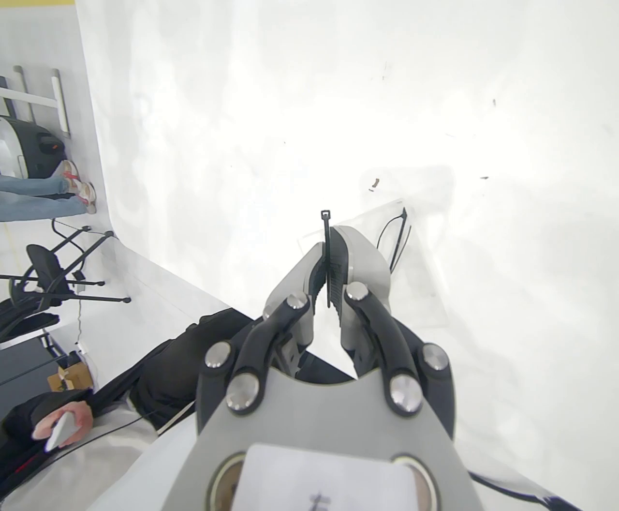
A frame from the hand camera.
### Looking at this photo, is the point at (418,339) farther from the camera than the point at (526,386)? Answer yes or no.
no

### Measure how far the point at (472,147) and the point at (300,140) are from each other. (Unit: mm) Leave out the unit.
142

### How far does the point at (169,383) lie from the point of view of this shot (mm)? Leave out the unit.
691

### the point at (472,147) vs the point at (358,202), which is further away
point at (358,202)

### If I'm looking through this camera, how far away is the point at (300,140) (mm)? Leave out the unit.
204

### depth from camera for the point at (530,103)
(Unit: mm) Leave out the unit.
135

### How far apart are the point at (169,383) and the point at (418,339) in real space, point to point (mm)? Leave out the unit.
921

